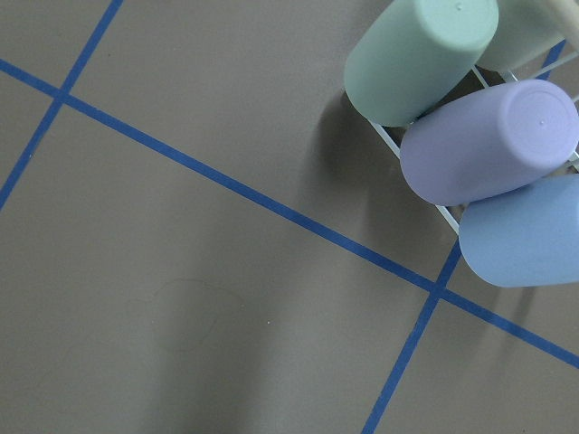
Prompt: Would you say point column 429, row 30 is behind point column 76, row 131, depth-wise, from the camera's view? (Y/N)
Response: N.

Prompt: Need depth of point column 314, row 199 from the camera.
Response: 15.3 inches.

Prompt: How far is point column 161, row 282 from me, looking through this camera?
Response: 15.2 inches.

